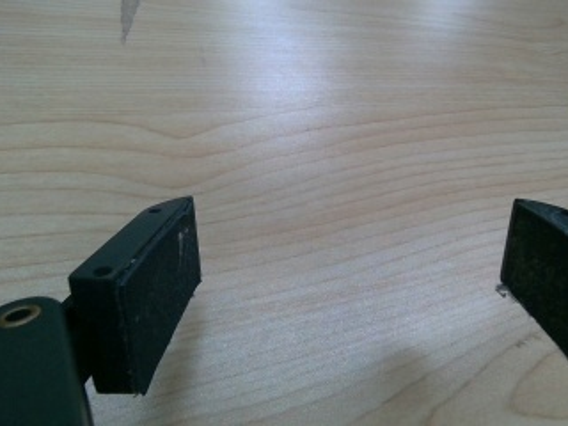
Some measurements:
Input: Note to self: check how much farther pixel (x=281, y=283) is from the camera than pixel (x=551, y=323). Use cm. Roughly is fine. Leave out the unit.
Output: 4
